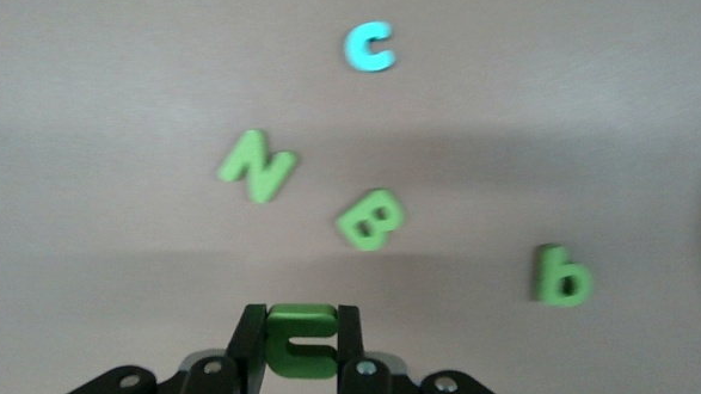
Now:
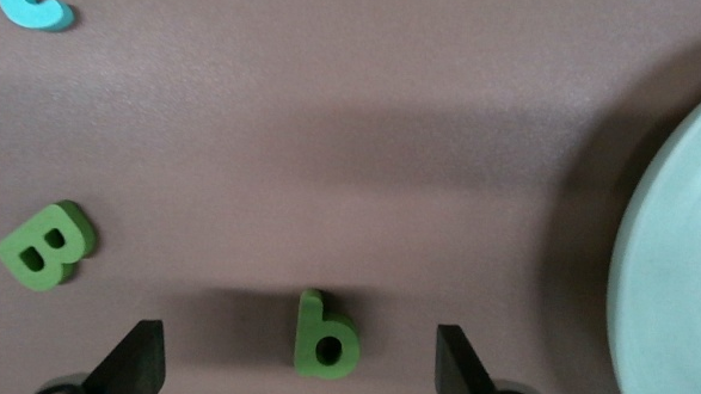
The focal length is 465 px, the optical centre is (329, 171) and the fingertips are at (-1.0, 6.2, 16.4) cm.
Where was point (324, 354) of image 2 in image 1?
[565, 288]
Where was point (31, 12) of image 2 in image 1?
[370, 61]
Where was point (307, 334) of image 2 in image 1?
[552, 274]
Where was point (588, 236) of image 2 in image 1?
out of view
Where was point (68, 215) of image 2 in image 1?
[388, 198]
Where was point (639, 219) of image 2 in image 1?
out of view
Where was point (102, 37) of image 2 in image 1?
[413, 74]
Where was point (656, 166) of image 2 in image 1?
out of view
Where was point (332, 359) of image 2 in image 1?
[570, 292]
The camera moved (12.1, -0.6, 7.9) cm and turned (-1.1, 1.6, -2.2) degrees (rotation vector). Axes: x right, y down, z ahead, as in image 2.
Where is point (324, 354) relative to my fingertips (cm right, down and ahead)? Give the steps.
Match in image 1: (565, 288)
Lens distortion: small
Without the rotation = (565, 288) rotated by (1.1, -1.6, 2.2) degrees = (543, 286)
Parallax in x = 543 - 324 = 219 px
Pixels from centre = 543 - 329 = 214 px
Depth = (focal length × move right - pixels from centre × move ahead) / parallax = (465 × 12.1 - 214 × 7.9) / 219 = (5626.5 - 1690.6) / 219 = 3935.9 / 219 = 18.0 cm
Right of the camera = (x - centre x) × depth / focal length = (324 - 329) × 18.0 / 465 = -0.2 cm
Down from the camera = (y - centre y) × depth / focal length = (354 - 171) × 18.0 / 465 = 7.1 cm
Offset = (right, down, depth) - fingertips = (-0.2, 7.1, 18.0) - (-1.0, 6.2, 16.4) = (0.8, 0.9, 1.6) cm
Between the fingers? maybe
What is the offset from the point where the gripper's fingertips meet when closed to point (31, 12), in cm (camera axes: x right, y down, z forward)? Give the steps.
Match in image 1: (370, 61)
Lens distortion: small
Without the rotation = (370, 61) rotated by (1.1, -1.6, 2.2) degrees = (361, 53)
Parallax in x = 361 - 31 = 330 px
Pixels from centre = 361 - 329 = 32 px
Depth = (focal length × move right - pixels from centre × move ahead) / parallax = (465 × 12.1 - 32 × 7.9) / 330 = (5626.5 - 252.8) / 330 = 5373.7 / 330 = 16.3 cm
Right of the camera ≈ -10.6 cm
Down from the camera ≈ -5.6 cm
Offset = (right, down, depth) - fingertips = (-10.6, -5.6, 16.3) - (-1.0, 6.2, 16.4) = (-9.6, -11.8, -0.1) cm
Between the fingers? no
